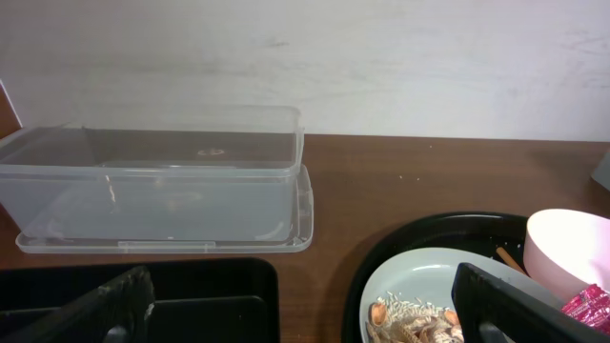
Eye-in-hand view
1. Relative to my gripper, is the red wrapper near (x=587, y=308) on the left or the right?
Right.
2. how far is the red wrapper near (x=587, y=308) off the gripper line vertically in the hand cam
Down 12.4 centimetres.
3. How far is the bowl near (x=566, y=251) from my fingertips?
Roughly 37.5 centimetres.
4. Forward gap along the tool axis between gripper tips and the red wrapper near (x=587, y=308)?
Roughly 9.4 centimetres.
